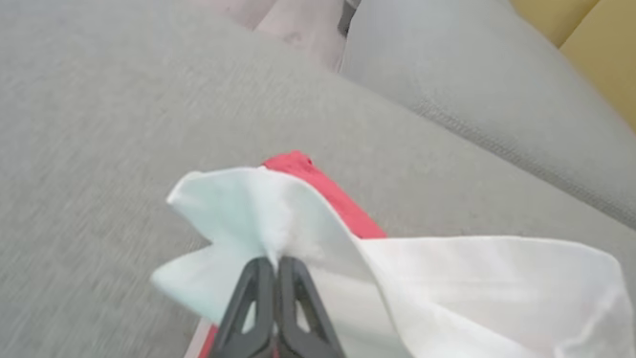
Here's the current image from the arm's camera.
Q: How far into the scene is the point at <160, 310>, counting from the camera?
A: about 153 millimeters
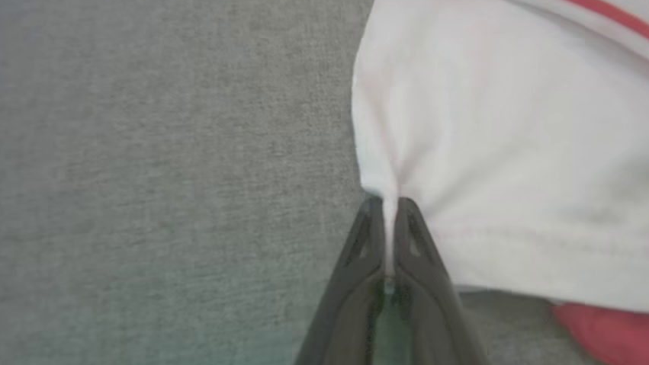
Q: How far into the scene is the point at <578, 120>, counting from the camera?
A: about 99 millimeters
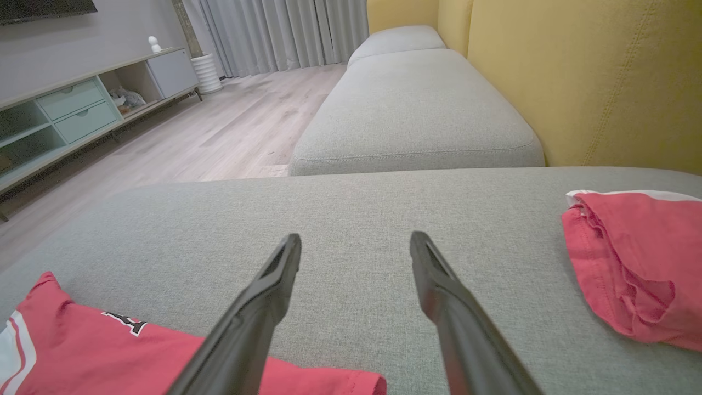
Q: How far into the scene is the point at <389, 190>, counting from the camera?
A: about 378 millimeters
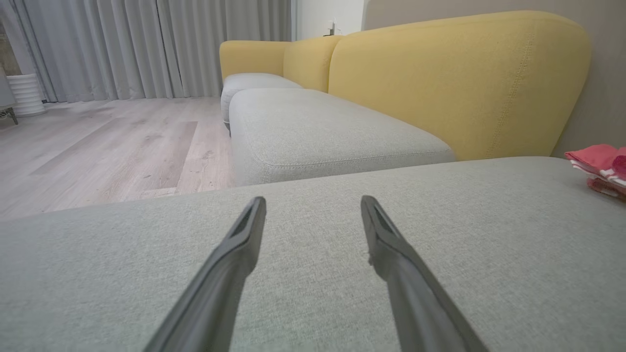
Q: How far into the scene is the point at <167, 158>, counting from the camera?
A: about 1306 millimeters
